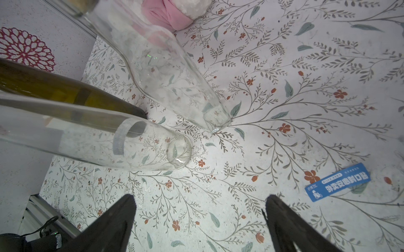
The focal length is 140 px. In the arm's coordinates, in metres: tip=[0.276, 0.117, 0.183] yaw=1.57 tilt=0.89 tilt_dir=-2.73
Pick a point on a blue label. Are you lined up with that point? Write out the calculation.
Blue label: at (337, 182)
Going straight down, the gripper lands at: (246, 186)
Gap right in the picture ≈ 0.124 m
Gap up in the picture ≈ 0.010 m
Picture right, in the arm's axes = (cos(yaw), sin(yaw)) = (cos(1.57), sin(1.57)) = (0.001, 1.000)
Picture up, in the arm's axes = (-sin(yaw), cos(yaw)) = (-1.000, 0.001)
Move = gap right × picture right + gap up × picture up = 0.124 × (0.001, 1.000) + 0.010 × (-1.000, 0.001) = (-0.010, 0.124) m
New position = tip + move = (0.276, 0.117) + (-0.010, 0.124) = (0.266, 0.241) m
Length of the move = √((-0.010)² + 0.124²) = 0.124 m
Lined up (within 0.02 m)? 0.124 ≥ 0.02, so no
